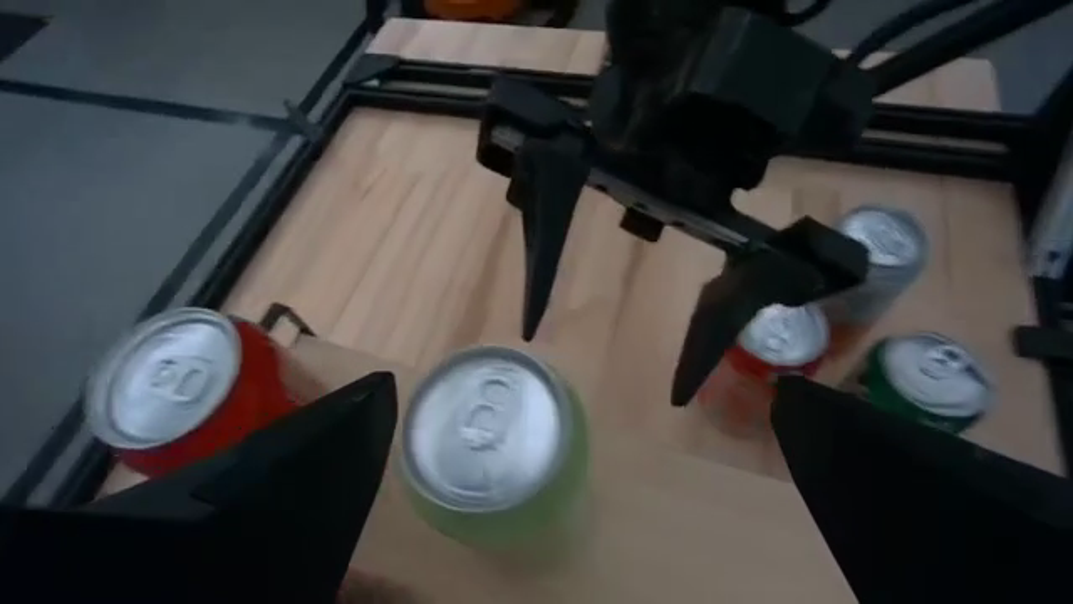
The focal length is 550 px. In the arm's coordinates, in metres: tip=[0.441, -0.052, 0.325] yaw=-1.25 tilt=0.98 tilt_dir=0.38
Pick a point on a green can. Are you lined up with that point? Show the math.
Green can: at (917, 378)
Spot straight below the gripper: (595, 567)
Gap right in the image ≈ 0.188 m
Gap up in the image ≈ 0.097 m
Image right, in the arm's axes = (cos(yaw), sin(yaw)) = (cos(-1.25), sin(-1.25)) = (0.315, -0.949)
Image up, in the arm's axes = (-sin(yaw), cos(yaw)) = (0.949, 0.315)
Move = gap right × image right + gap up × image up = 0.188 × (0.315, -0.949) + 0.097 × (0.949, 0.315) = (0.151, -0.148) m
Goal = tip + move = (0.441, -0.052) + (0.151, -0.148) = (0.592, -0.200) m
Distance to move = √(0.151² + (-0.148)²) = 0.211 m
Lined up (within 0.02 m)? 0.211 ≥ 0.02, so no
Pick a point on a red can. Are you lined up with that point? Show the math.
Red can: at (185, 391)
Spot straight below the gripper: (595, 567)
Gap right in the image ≈ -0.138 m
Gap up in the image ≈ 0.036 m
Image right, in the arm's axes = (cos(yaw), sin(yaw)) = (cos(-1.25), sin(-1.25)) = (0.315, -0.949)
Image up, in the arm's axes = (-sin(yaw), cos(yaw)) = (0.949, 0.315)
Move = gap right × image right + gap up × image up = -0.138 × (0.315, -0.949) + 0.036 × (0.949, 0.315) = (-0.009, 0.142) m
Goal = tip + move = (0.441, -0.052) + (-0.009, 0.142) = (0.432, 0.090) m
Distance to move = √((-0.009)² + 0.142²) = 0.142 m
Lined up (within 0.02 m)? 0.142 ≥ 0.02, so no
